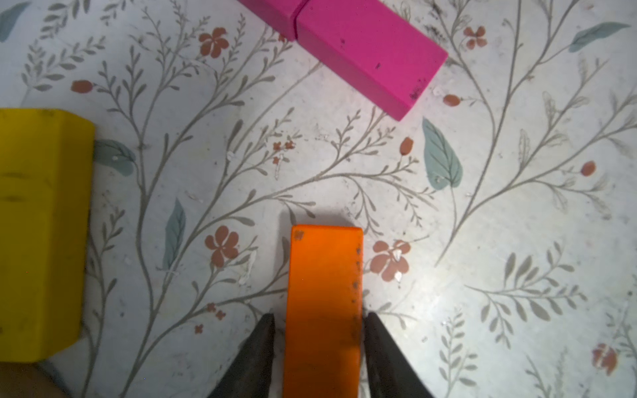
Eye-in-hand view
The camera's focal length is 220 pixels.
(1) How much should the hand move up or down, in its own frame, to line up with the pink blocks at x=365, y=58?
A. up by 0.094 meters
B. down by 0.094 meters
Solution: A
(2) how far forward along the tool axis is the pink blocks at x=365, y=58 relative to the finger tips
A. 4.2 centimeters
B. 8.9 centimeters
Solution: A
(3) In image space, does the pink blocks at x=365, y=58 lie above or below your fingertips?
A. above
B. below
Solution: A
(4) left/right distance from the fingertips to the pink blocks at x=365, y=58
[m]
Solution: Right by 0.019 meters.
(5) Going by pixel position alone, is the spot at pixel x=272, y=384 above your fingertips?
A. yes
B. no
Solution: B
